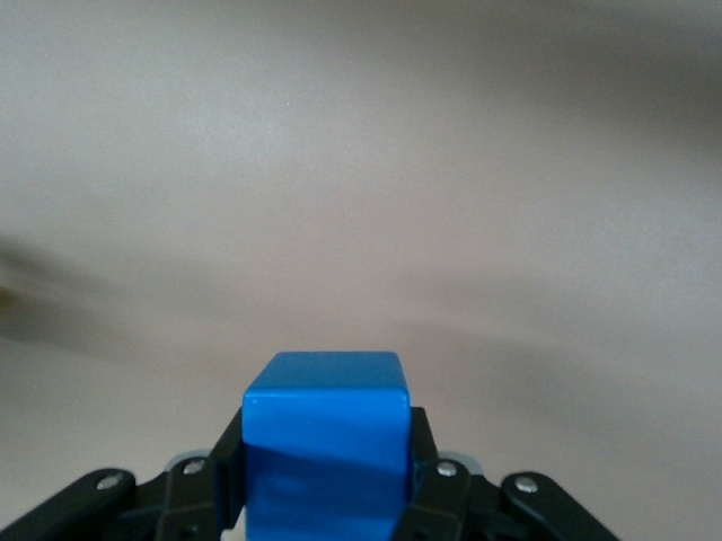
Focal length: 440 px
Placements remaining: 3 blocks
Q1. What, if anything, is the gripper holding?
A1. The gripper is holding a blue block.

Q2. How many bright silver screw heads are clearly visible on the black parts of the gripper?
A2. Four bright silver screw heads are clearly visible.

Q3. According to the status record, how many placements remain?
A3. Three block placements remain.

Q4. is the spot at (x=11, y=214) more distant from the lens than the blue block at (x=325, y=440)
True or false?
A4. True

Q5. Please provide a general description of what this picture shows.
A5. The picture shows a black gripper holding a blue block in front of a plain, pale surface with soft shadows.

